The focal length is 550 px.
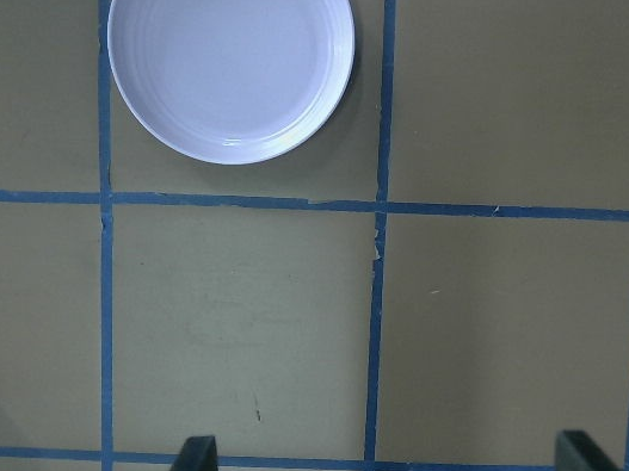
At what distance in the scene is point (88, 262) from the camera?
50.5 centimetres

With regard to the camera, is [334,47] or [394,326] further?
[394,326]

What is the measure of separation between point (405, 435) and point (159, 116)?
35.8 cm

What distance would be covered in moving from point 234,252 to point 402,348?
0.17 meters

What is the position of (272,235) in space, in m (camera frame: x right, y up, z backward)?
(-0.037, 0.000, -0.495)

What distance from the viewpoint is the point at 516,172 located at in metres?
0.48

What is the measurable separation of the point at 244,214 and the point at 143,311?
0.13m

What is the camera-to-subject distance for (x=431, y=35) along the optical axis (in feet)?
1.55

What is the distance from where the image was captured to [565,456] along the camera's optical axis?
136mm

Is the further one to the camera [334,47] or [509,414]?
[509,414]

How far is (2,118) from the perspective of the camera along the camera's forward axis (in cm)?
49.8

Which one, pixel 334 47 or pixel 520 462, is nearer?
pixel 334 47

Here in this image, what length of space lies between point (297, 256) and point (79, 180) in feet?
0.67

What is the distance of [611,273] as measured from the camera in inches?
18.99

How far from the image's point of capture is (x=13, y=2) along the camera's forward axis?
48.9 centimetres

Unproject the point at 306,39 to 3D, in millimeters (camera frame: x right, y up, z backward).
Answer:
(-7, 166, -475)

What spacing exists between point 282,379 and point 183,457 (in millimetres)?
379

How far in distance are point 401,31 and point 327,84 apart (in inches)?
3.14

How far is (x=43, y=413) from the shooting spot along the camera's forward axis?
0.52 meters

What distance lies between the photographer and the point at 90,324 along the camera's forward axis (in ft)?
1.67

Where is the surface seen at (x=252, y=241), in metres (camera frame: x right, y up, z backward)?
(-0.055, -0.005, -0.496)
